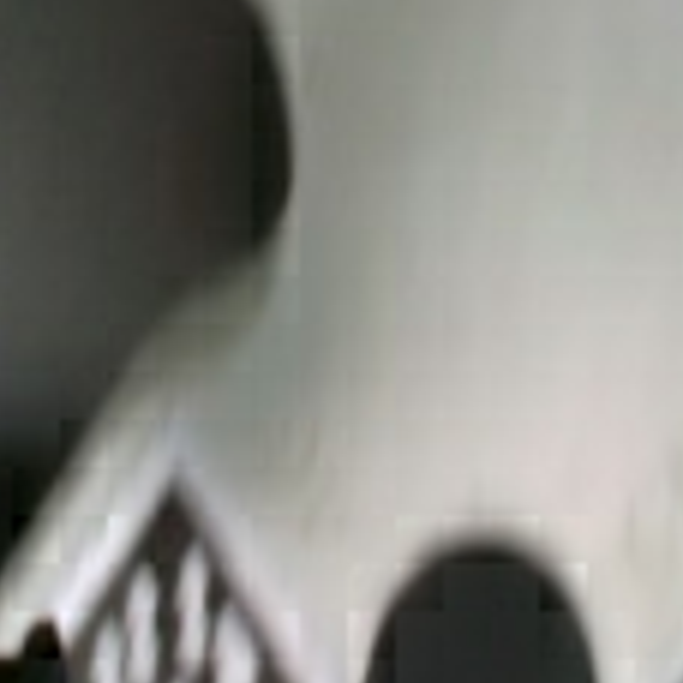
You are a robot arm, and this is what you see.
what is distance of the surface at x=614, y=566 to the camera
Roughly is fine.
Roughly 95 mm
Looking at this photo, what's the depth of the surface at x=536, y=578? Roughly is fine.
Roughly 141 mm
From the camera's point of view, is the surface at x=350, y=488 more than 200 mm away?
No
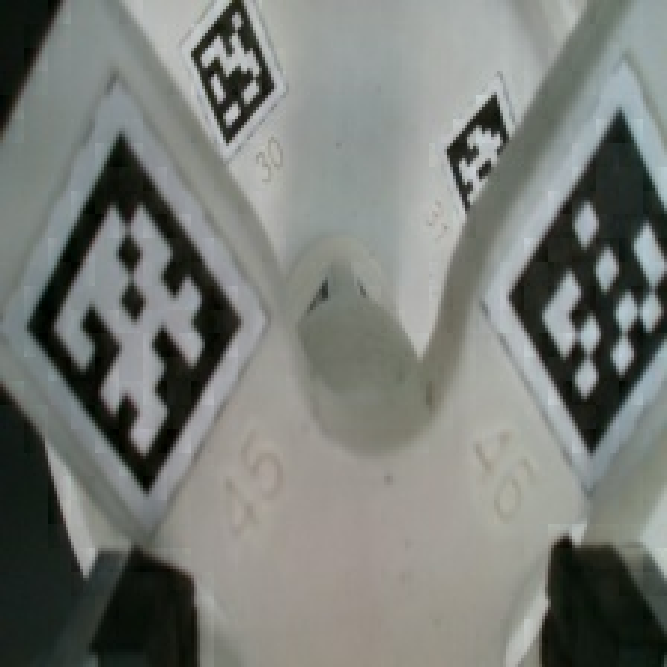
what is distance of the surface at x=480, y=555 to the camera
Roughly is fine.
Roughly 66 mm
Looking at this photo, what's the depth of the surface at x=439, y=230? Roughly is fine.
Roughly 169 mm
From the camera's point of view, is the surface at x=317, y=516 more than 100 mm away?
No
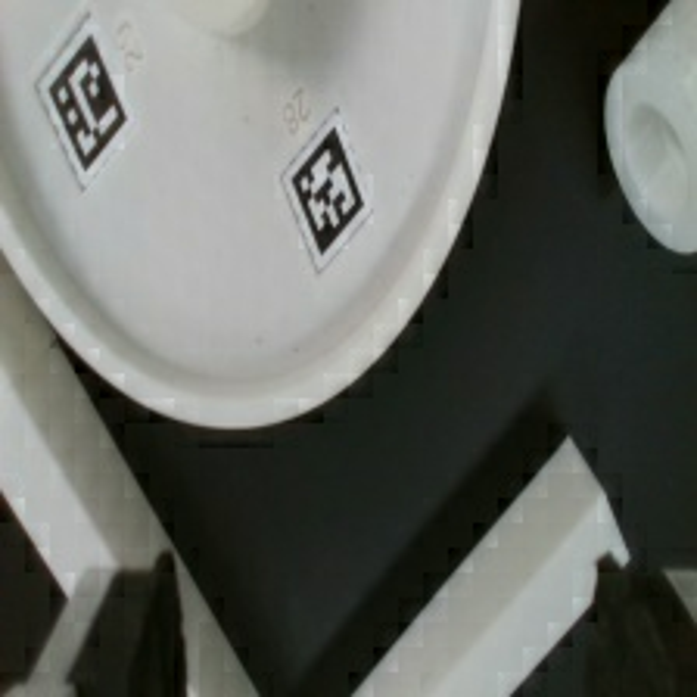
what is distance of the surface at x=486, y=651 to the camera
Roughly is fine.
Roughly 188 mm
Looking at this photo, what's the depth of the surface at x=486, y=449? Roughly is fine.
Roughly 207 mm
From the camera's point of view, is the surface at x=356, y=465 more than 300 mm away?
No
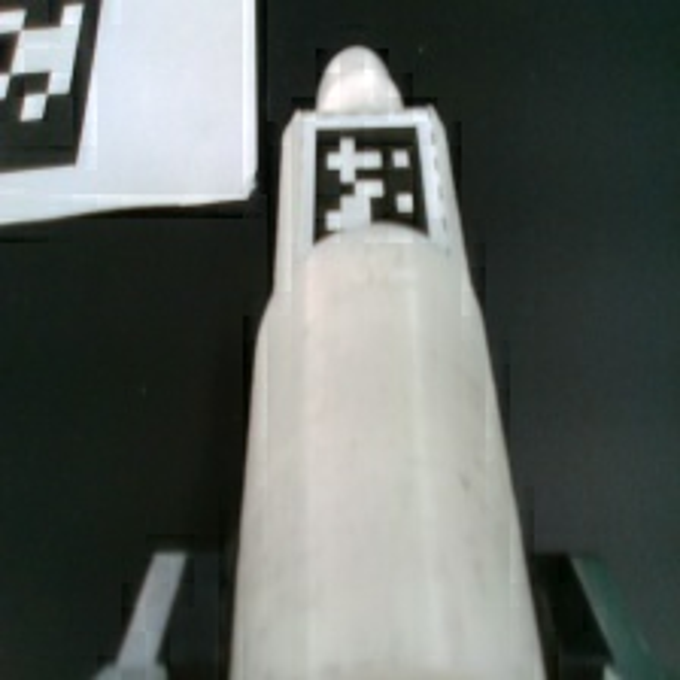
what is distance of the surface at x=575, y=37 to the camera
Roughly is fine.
Roughly 155 mm
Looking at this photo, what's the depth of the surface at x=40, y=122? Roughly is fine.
Roughly 136 mm
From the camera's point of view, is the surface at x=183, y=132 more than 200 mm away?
No
